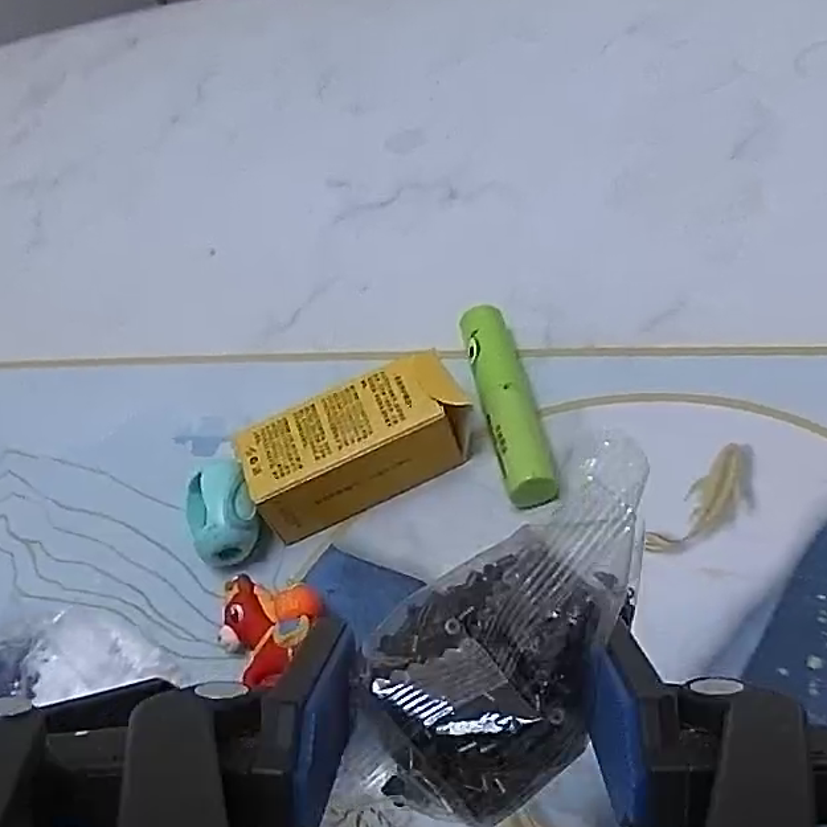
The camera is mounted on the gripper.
Query: Tell me the distance from the camera to the box at (384, 429).
Result: Around 12.8 in
Query: What length does the box at (384, 429) have?
Result: Around 3.1 in
Query: Set the gripper width for the box at (384, 429): how wide is it?
Result: Around 1.7 in
